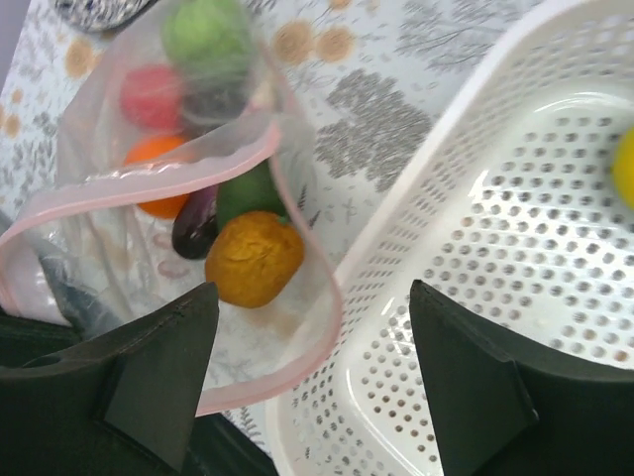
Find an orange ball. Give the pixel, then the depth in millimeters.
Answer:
[158, 149], 332 millimeters

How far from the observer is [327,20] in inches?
13.00

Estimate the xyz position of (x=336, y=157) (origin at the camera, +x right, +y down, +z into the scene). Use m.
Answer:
(0.016, -0.072, 0.328)

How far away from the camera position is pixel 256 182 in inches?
10.94

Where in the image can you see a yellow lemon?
(624,164)

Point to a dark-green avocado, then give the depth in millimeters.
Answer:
[247, 190], 276 millimeters

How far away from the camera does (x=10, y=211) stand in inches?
19.84

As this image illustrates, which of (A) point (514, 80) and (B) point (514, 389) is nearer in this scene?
(B) point (514, 389)

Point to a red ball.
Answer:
(151, 96)

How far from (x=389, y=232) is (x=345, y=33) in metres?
0.19

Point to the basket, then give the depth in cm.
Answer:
(515, 288), 27.5 cm

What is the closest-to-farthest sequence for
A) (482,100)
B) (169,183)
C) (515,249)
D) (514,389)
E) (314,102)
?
(514,389) → (169,183) → (482,100) → (515,249) → (314,102)

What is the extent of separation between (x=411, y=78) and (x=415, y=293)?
0.22 m

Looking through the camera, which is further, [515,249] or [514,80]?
[515,249]

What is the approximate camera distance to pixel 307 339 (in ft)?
0.81

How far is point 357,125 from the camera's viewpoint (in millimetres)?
321

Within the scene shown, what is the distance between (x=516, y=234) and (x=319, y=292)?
6.28 inches

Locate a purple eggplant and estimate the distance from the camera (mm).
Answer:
(193, 226), 313 mm

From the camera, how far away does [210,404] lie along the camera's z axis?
0.658 feet

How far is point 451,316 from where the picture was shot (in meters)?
0.11

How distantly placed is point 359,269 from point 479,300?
10.3cm

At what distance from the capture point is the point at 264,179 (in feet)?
0.92

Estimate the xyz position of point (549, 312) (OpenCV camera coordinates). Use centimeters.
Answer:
(15.9, 4.8, 26.5)
